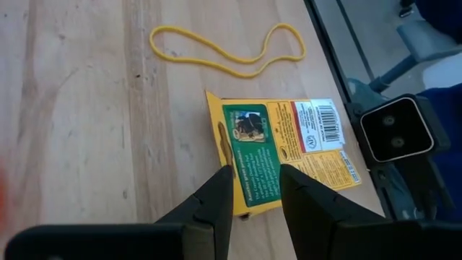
Measured along the approach axis, the fingertips are short of the card box @ (281, 156) by 3.8 cm.
The side offset from the fingertips to the card box @ (281, 156) works out to 2.0 cm to the right.
